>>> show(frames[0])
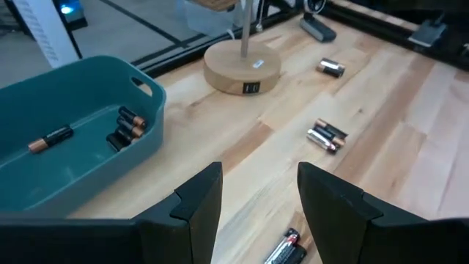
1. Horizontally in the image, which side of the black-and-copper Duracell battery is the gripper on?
right
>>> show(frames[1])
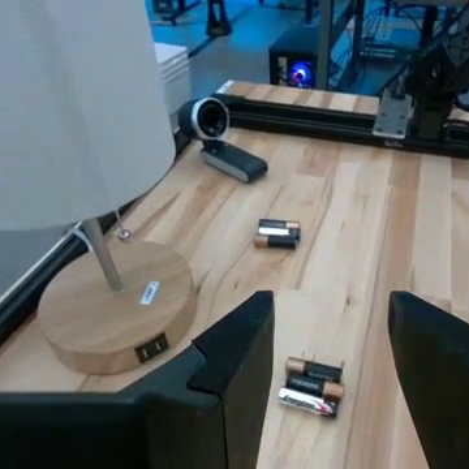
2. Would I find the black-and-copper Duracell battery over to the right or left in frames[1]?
right
